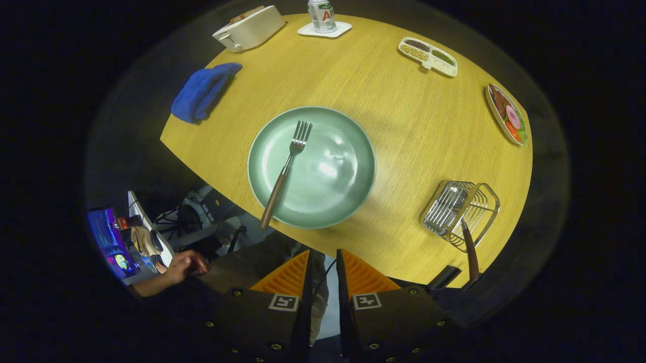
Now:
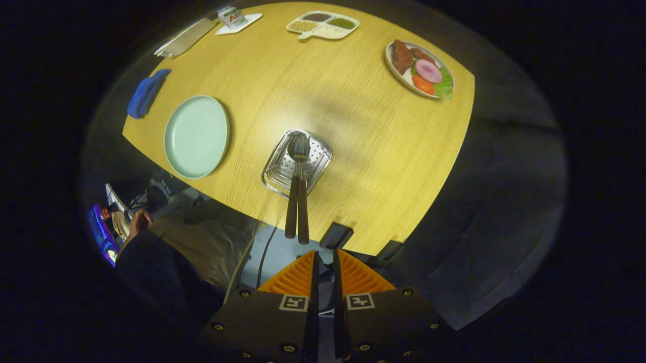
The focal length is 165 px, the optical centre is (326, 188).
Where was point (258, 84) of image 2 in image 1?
[401, 112]
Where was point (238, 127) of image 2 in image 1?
[384, 161]
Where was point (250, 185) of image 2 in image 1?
[390, 235]
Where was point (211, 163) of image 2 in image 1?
[341, 205]
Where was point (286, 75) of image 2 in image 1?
[429, 108]
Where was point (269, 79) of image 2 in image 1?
[413, 108]
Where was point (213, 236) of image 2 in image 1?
hidden
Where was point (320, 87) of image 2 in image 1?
[460, 130]
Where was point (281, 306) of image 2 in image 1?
on the gripper
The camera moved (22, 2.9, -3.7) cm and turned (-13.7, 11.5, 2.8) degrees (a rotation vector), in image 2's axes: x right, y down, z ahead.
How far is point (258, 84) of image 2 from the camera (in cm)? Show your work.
In image 1: (401, 112)
Lens distortion: too large to triangulate
Estimated depth ≈ 25.7 cm
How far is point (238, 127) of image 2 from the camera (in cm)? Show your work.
In image 1: (384, 161)
Lens distortion: too large to triangulate
Estimated depth ≈ 28.6 cm
